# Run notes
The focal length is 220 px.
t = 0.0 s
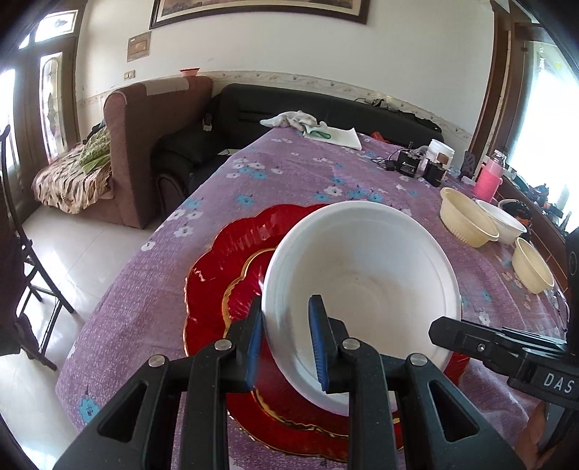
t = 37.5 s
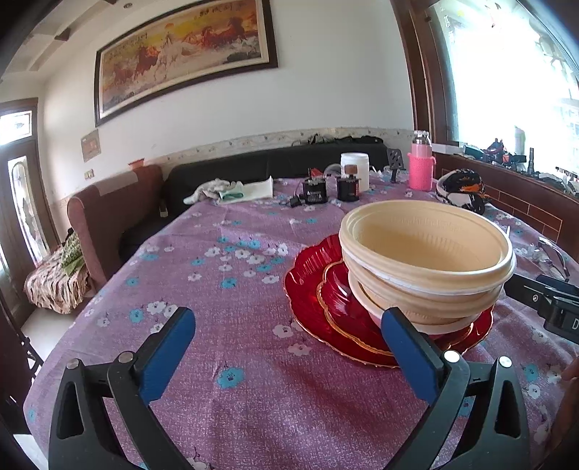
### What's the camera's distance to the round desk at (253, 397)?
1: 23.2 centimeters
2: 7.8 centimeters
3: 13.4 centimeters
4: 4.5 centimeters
3

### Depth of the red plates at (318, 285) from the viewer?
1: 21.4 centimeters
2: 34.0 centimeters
1

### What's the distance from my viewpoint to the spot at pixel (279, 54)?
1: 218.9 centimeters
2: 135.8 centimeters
2

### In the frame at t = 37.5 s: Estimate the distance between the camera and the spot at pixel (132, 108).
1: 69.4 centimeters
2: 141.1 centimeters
2

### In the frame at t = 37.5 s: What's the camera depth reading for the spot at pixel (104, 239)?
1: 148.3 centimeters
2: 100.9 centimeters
2

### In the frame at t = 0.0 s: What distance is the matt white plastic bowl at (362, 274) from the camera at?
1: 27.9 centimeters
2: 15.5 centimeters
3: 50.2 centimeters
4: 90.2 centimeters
2

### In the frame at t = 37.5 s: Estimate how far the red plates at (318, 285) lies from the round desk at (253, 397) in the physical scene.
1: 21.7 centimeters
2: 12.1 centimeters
2

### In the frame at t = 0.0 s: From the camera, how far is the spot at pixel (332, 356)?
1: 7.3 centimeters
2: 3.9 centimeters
1

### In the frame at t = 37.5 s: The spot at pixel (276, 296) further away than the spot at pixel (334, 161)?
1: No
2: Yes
1

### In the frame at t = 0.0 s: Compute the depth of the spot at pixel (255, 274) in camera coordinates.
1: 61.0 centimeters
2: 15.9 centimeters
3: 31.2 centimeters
2

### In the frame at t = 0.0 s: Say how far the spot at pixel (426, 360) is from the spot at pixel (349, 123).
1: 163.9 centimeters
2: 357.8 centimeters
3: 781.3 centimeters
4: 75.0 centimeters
1

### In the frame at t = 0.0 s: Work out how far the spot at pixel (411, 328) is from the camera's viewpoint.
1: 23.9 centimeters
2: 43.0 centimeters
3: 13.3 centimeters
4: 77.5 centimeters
3

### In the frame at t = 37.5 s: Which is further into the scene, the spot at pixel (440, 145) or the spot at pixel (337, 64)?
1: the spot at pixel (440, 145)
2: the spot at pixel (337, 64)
2

